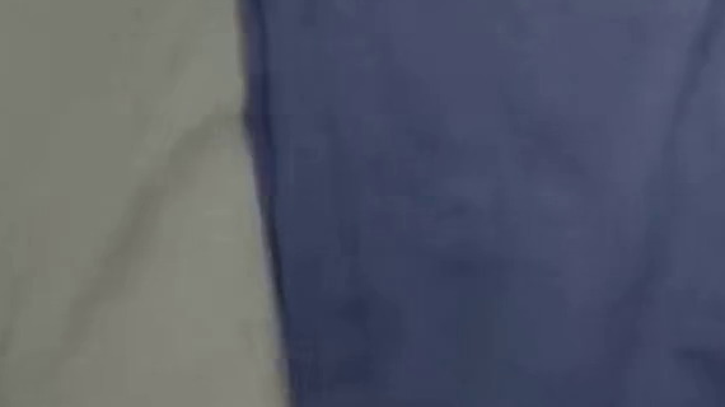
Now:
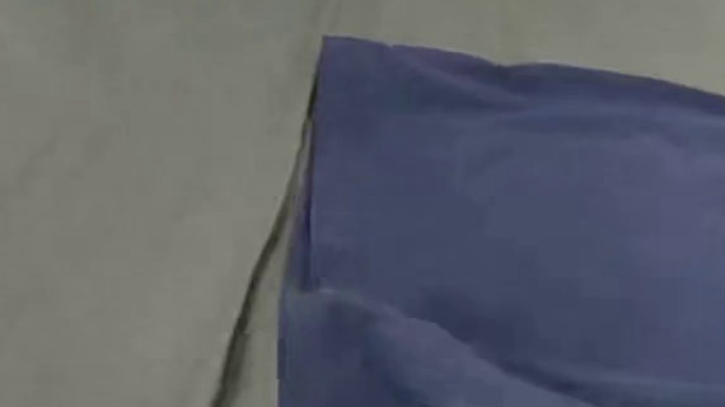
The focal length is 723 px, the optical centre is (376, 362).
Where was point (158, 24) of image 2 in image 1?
out of view
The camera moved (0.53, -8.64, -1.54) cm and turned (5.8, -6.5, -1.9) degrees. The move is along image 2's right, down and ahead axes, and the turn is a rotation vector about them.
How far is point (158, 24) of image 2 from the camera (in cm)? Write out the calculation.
Match in image 1: out of view, so can't triangulate
Estimated depth: about 34.2 cm
